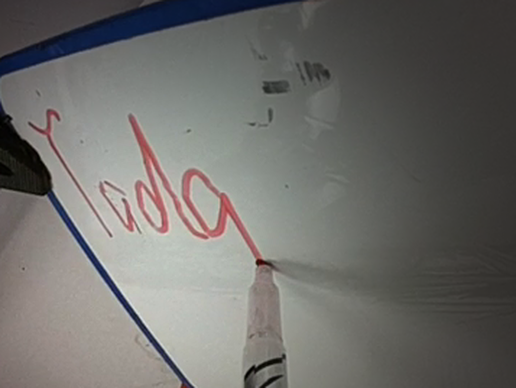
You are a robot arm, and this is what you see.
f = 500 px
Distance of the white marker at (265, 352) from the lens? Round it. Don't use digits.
Eleven centimetres

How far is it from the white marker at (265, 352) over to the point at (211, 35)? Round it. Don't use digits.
Seven centimetres

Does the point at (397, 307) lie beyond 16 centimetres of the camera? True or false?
False

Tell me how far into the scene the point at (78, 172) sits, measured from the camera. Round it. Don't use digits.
Seventeen centimetres

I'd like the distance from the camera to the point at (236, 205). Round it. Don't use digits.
Thirteen centimetres

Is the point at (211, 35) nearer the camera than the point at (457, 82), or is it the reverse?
The point at (457, 82)

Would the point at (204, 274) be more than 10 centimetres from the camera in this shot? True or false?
True

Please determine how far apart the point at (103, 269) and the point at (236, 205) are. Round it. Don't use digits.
Eleven centimetres

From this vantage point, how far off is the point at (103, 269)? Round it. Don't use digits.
Twenty-one centimetres

